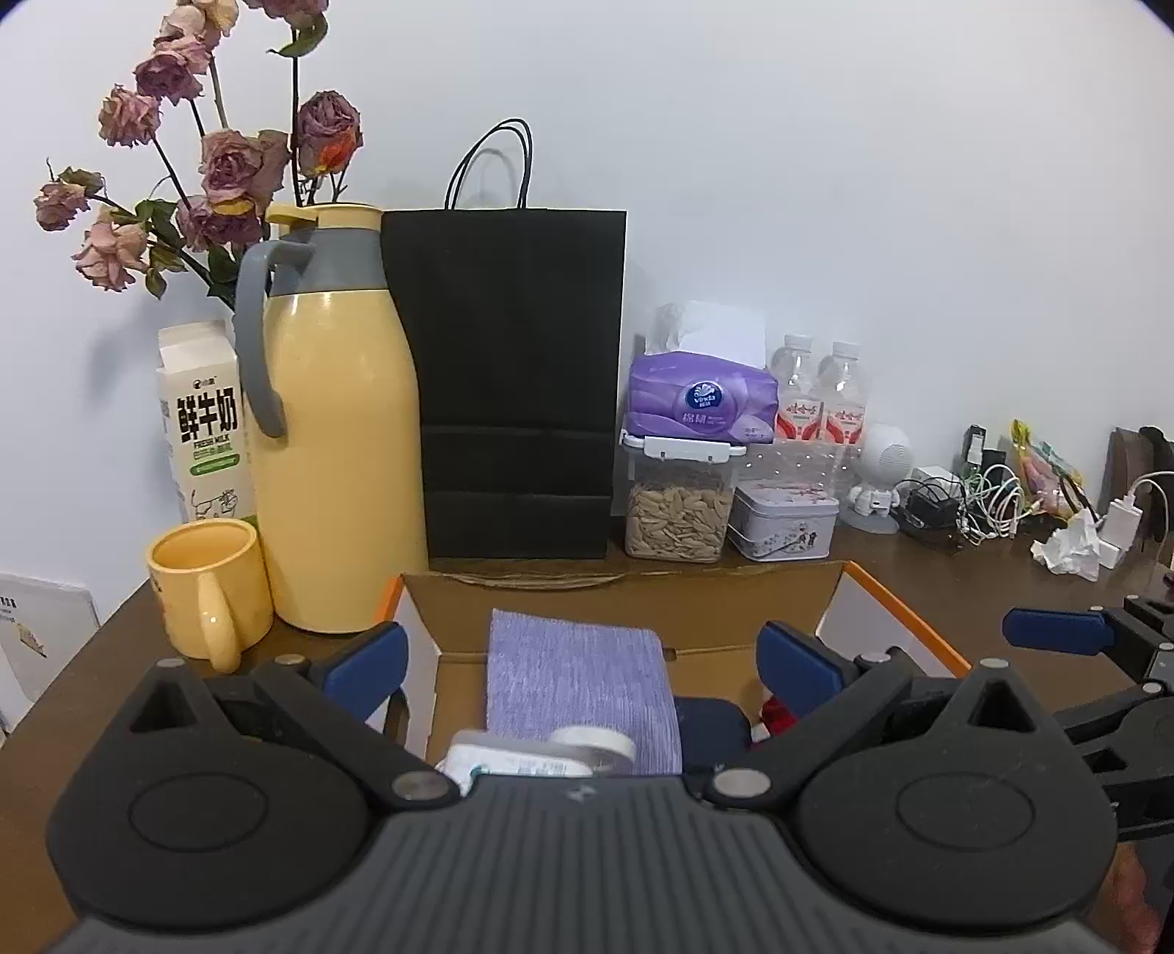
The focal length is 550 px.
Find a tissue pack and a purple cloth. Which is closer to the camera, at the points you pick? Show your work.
Tissue pack: pixel (690, 395), depth ≈ 47.4 cm
Purple cloth: pixel (556, 674), depth ≈ 26.6 cm
Depths: 26.6 < 47.4
Answer: purple cloth
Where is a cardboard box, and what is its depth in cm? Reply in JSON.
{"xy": [706, 617], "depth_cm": 38.0}
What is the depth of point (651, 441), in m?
0.484
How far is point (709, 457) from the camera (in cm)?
48.3
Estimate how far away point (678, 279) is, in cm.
56.8
